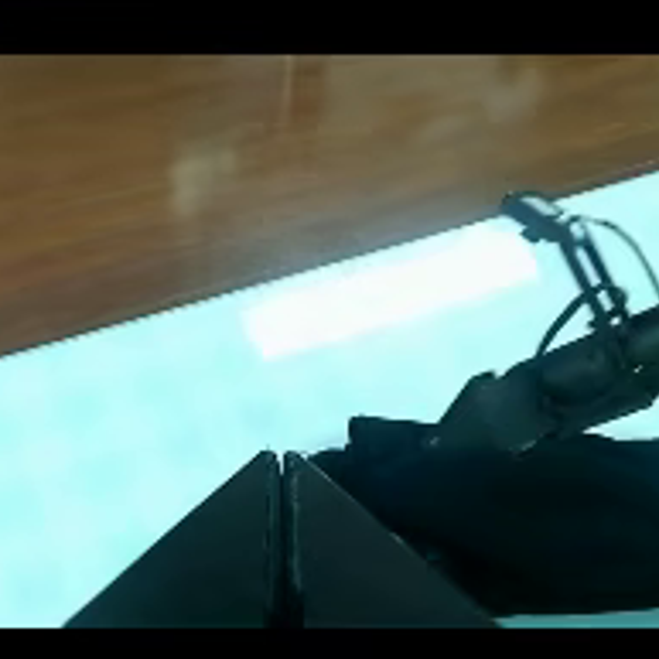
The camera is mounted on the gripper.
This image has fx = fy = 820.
Question: For my depth test, please say which of pixel (401, 527) and pixel (309, 319) is the farther object.
Answer: pixel (309, 319)

